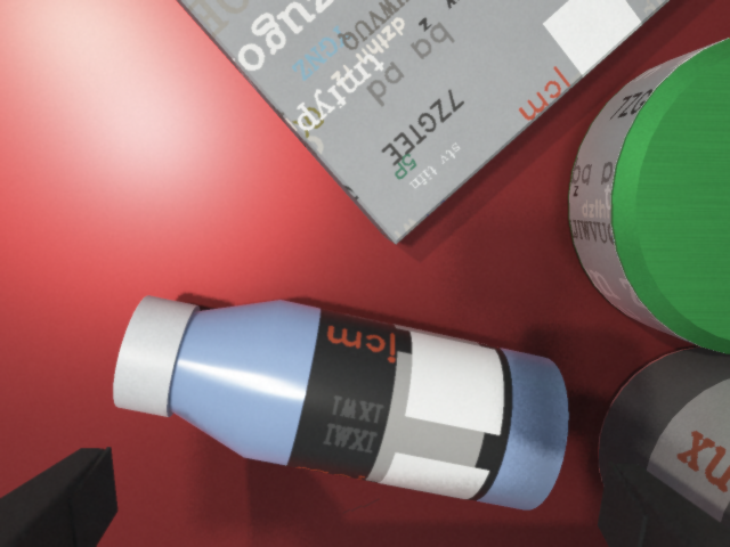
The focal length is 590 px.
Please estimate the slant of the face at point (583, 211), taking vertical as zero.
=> ~0°
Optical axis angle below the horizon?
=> ~81°
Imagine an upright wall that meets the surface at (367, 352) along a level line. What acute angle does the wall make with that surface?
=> ~41°
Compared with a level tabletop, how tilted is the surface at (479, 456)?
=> ~5°
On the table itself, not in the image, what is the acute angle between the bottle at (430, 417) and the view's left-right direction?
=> ~13°
